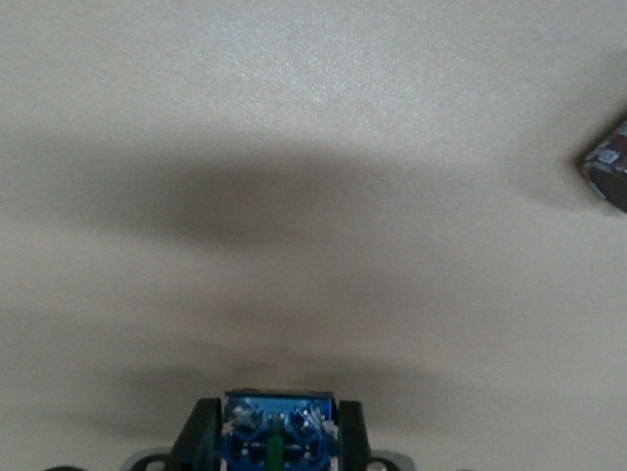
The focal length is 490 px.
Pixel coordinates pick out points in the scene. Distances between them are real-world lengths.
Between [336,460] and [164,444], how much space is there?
85 millimetres

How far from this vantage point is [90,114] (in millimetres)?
167

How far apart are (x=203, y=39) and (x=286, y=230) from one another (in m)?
0.07

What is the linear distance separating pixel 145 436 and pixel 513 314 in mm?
151

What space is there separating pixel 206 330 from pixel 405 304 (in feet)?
0.25

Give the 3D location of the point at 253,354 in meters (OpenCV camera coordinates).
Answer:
(-0.023, 0.045, 0.185)

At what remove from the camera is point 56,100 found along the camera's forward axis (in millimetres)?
166

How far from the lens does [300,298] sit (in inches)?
7.14

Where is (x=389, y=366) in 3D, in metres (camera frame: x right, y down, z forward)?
(0.029, 0.051, 0.188)

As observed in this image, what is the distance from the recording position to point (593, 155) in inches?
6.49

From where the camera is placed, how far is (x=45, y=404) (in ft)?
0.61

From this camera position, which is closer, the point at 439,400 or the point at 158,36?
the point at 158,36

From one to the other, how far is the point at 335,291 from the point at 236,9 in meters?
0.10

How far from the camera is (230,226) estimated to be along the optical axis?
0.576 ft

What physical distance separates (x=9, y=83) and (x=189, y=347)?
11.0 centimetres

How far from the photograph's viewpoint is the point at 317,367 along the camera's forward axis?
18.7cm

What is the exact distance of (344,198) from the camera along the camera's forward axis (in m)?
0.17

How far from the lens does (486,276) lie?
0.18 metres

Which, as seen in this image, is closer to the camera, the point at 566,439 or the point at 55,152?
the point at 55,152

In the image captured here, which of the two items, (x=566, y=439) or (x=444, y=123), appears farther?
(x=566, y=439)

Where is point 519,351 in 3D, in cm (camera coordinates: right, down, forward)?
(8.0, 4.5, 18.9)
